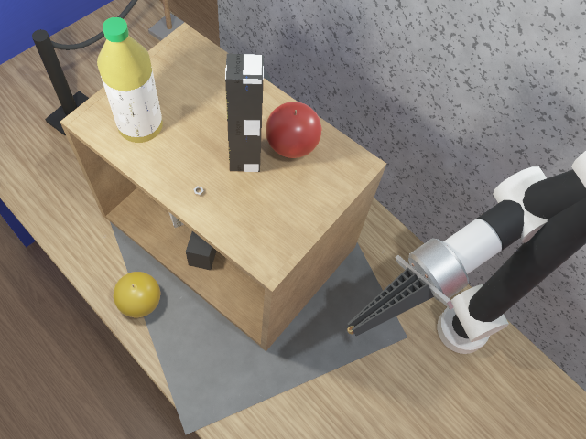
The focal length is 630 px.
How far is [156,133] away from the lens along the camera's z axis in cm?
96.1

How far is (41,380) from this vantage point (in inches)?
70.69

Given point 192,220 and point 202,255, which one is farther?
point 202,255

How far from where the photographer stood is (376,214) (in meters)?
1.294

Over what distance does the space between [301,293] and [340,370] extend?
7.11 inches

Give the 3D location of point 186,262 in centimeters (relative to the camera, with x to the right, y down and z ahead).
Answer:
(-20.3, 8.1, 120.5)

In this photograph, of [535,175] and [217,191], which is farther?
[217,191]

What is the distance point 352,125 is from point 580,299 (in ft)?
2.302

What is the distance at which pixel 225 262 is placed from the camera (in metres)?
1.210

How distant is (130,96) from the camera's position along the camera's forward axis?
2.821ft

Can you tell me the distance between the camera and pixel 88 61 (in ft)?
4.658

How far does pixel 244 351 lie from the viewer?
1.148m

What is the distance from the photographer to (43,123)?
1.339 metres

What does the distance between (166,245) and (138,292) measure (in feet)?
0.450

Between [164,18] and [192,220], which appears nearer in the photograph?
[192,220]

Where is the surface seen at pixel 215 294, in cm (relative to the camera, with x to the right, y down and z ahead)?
(-14.4, 14.1, 117.9)

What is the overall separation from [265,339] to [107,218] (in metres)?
0.407
